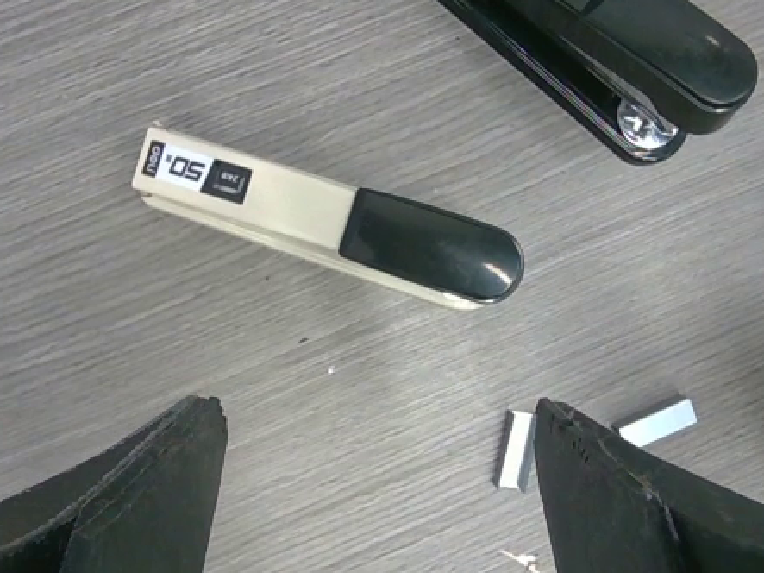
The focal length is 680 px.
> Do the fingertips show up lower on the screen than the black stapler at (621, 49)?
Yes
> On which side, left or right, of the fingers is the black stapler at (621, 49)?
Right
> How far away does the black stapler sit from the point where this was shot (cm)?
22.9 cm
